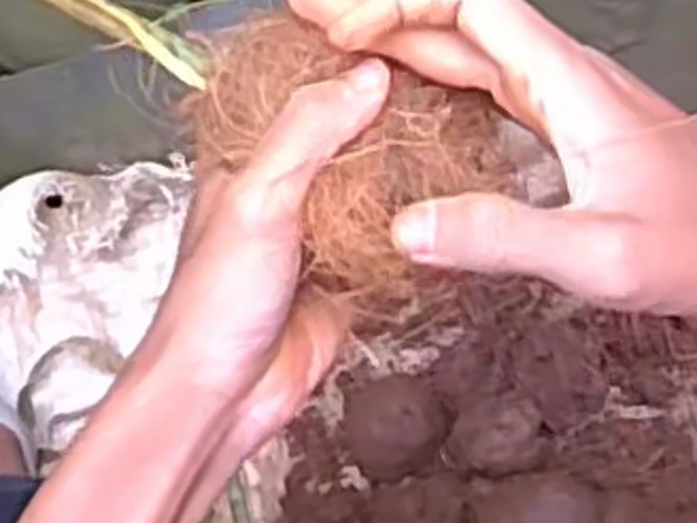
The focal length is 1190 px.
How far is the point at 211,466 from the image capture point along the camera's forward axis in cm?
37.8

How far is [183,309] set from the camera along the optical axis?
1.187 feet

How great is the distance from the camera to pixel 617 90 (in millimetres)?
318

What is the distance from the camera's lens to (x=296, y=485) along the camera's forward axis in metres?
0.78

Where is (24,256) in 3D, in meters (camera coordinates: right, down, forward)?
(-0.205, -0.006, 0.801)

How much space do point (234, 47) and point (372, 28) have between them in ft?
0.18

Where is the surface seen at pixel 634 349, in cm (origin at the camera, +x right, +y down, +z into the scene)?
(18.9, 5.8, 77.5)

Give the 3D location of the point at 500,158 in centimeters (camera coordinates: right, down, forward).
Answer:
(4.7, -3.2, 36.3)

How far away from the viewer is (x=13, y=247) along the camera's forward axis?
79.8cm

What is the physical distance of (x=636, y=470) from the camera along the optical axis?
0.74 metres

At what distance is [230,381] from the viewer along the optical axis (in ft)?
1.20

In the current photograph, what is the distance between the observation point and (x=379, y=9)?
0.34 m

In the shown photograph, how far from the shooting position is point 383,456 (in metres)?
0.77

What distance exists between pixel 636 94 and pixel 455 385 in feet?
1.62
